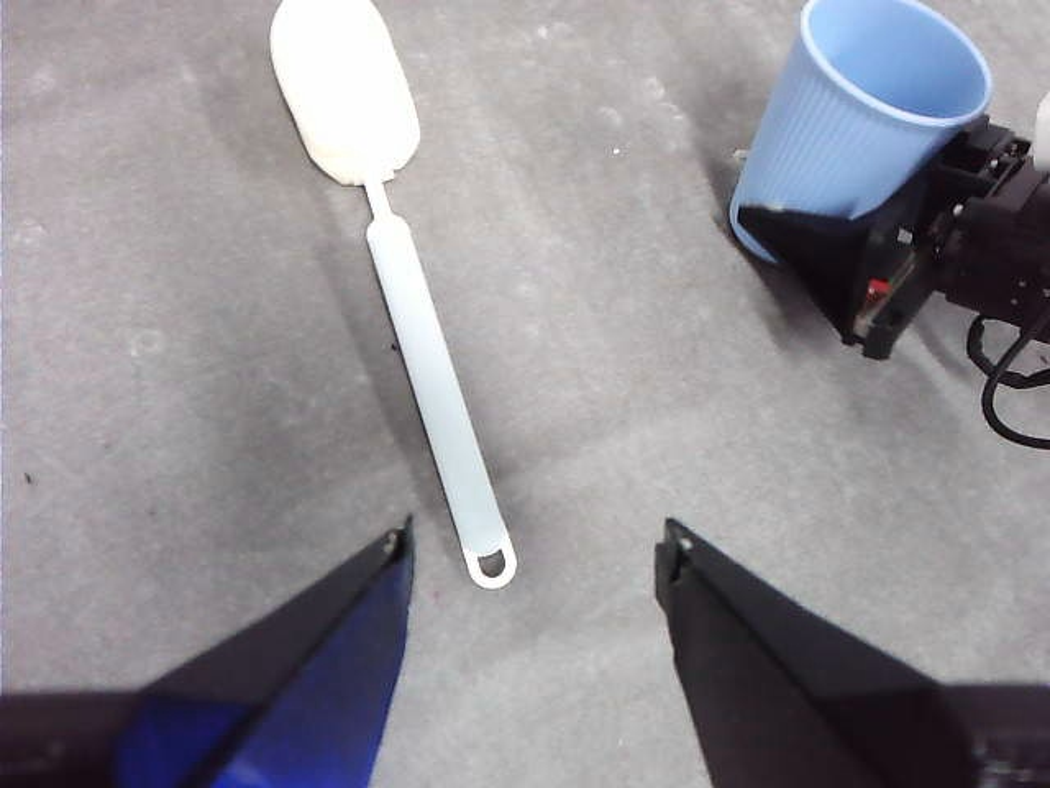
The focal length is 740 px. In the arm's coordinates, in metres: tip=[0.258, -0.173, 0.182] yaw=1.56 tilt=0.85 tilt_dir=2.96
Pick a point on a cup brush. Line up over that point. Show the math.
Cup brush: at (429, 352)
Where the gripper would land: (453, 670)
Error right in the picture ≈ -0.018 m
Error up in the picture ≈ 0.122 m
Picture right, in the arm's axes = (cos(yaw), sin(yaw)) = (cos(1.56), sin(1.56)) = (0.011, 1.000)
Picture up, in the arm's axes = (-sin(yaw), cos(yaw)) = (-1.000, 0.011)
Move = error right * picture right + error up * picture up = -0.018 * (0.011, 1.000) + 0.122 * (-1.000, 0.011) = (-0.122, -0.017) m
New position = tip + move = (0.258, -0.173) + (-0.122, -0.017) = (0.136, -0.190) m
Length of the move = sqrt((-0.122)^2 + (-0.017)^2) = 0.123 m
Lined up before the move (within 0.02 m)? 0.123 >= 0.02, so no
